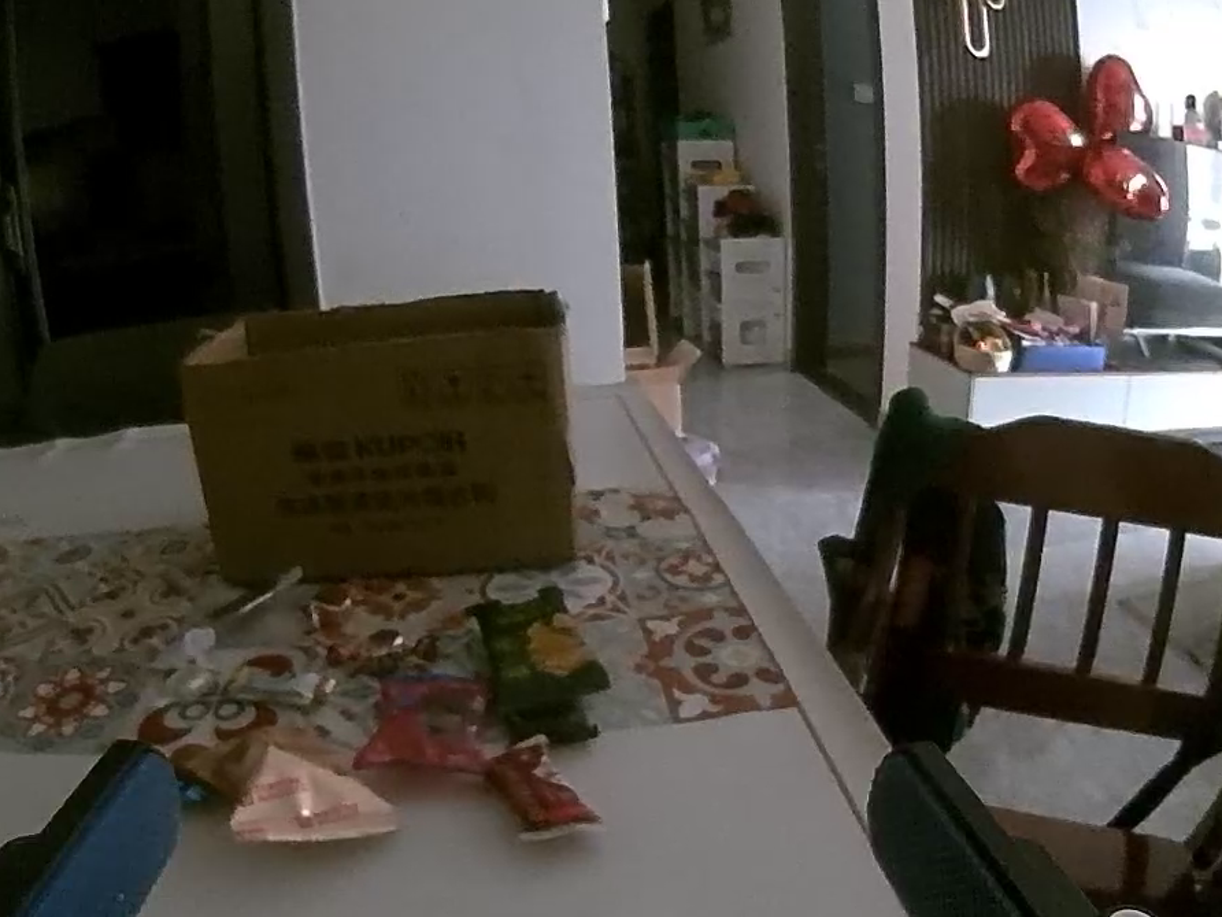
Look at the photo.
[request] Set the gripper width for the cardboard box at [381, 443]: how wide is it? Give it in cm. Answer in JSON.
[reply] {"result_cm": 23.0}
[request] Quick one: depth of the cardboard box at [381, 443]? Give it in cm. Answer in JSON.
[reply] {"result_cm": 49.0}
